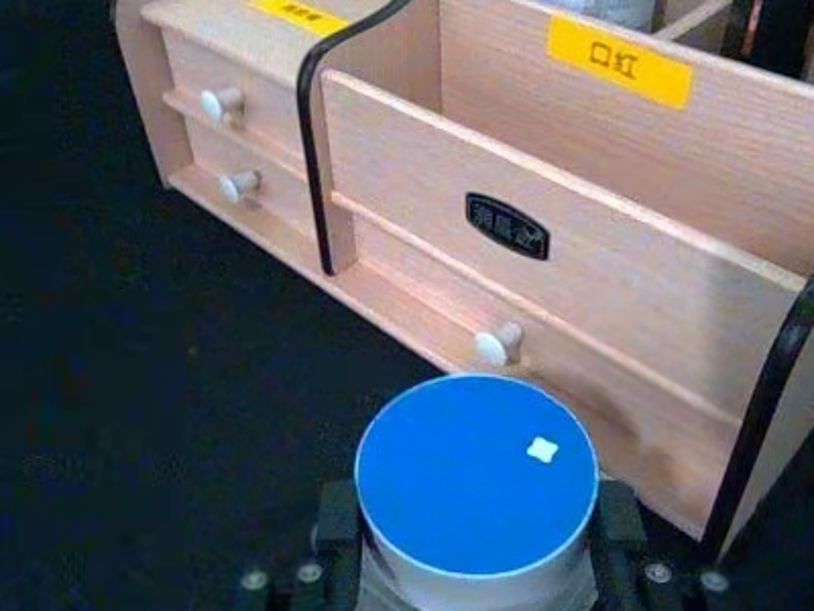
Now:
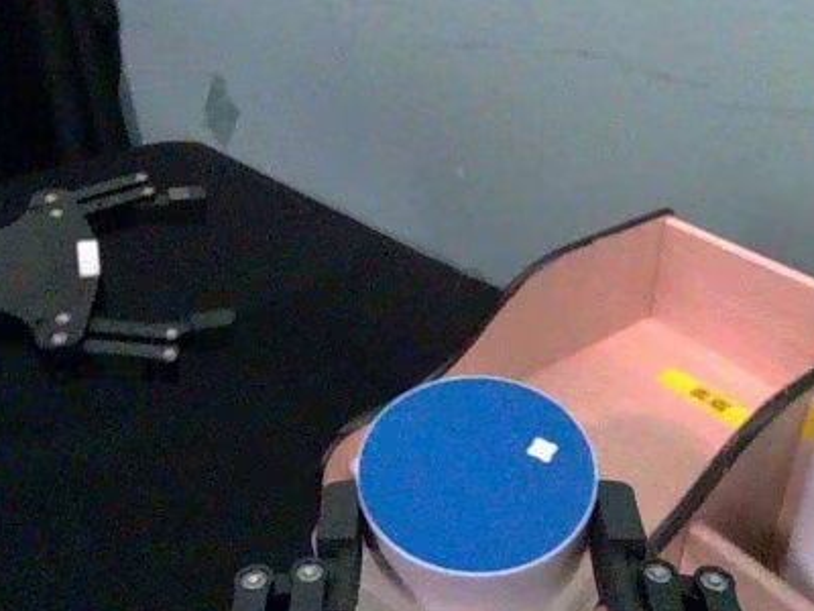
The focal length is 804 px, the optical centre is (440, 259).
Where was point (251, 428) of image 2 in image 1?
[67, 82]
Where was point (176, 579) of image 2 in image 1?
[2, 186]
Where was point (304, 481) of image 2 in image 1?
[124, 110]
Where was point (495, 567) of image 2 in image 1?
moved
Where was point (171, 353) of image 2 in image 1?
out of view
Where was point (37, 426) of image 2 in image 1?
out of view
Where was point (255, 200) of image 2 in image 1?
out of view
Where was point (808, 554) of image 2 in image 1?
out of view
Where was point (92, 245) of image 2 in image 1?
out of view
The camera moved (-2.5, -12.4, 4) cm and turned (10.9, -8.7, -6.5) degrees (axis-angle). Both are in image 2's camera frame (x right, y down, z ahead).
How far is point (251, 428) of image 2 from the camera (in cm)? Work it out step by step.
Same point in image 1: (67, 82)
Lens distortion: small
Corrected for the turn = (67, 82) rotated by (-10.9, 8.7, 6.5) degrees = (226, 212)
Parallax in y = 212 - 428 = -216 px
Pixels from centre = 212 - 259 = -47 px
Depth = (focal length × move down - pixels from centre × move ahead) / parallax = (804 × (-12.4) - (-47) × 4) / (-216) = (-9969.6 - (-188)) / (-216) = -9781.6 / (-216) = 45.3 cm
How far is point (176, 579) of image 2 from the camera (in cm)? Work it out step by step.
Same point in image 1: (2, 186)
Lens distortion: small
Corrected for the turn = (2, 186) rotated by (-10.9, 8.7, 6.5) degrees = (152, 300)
Parallax in y = 300 - 579 = -279 px
Pixels from centre = 300 - 259 = 41 px
Depth = (focal length × move down - pixels from centre × move ahead) / parallax = (804 × (-12.4) - 41 × 4) / (-279) = (-9969.6 - 164) / (-279) = -10133.6 / (-279) = 36.3 cm
